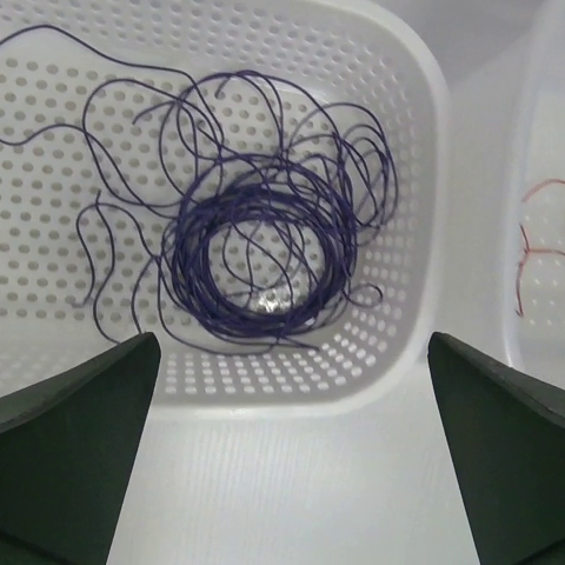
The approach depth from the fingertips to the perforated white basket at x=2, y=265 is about 12.1 cm.
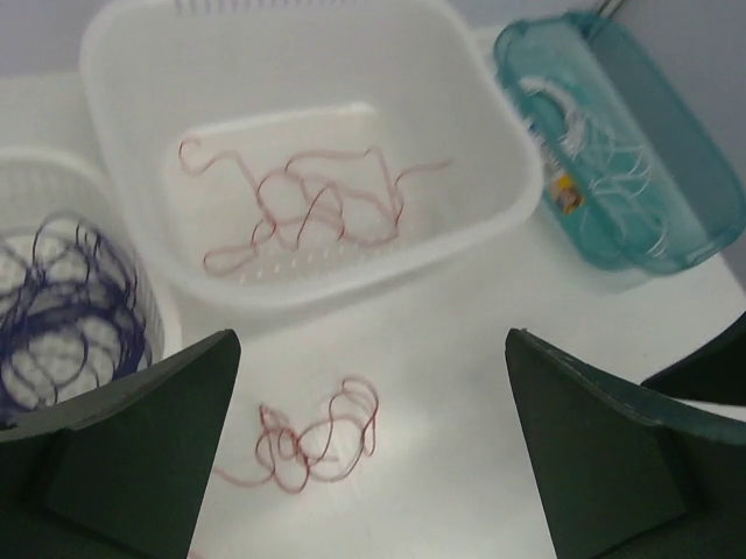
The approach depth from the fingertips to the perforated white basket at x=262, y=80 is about 38.7 cm.
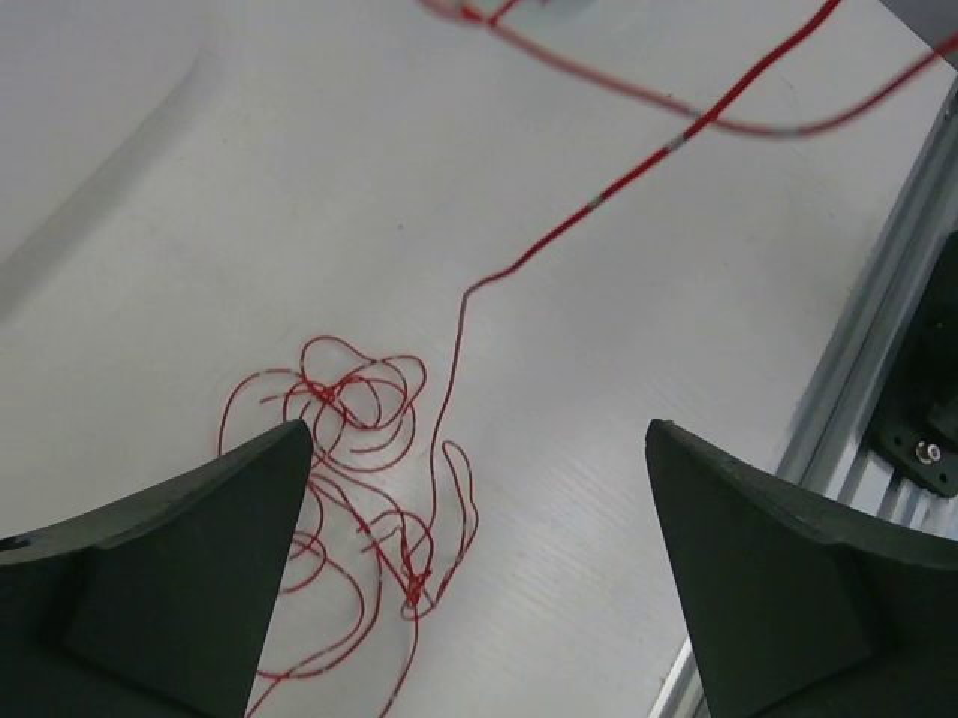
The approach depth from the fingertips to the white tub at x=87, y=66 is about 22.2 cm.
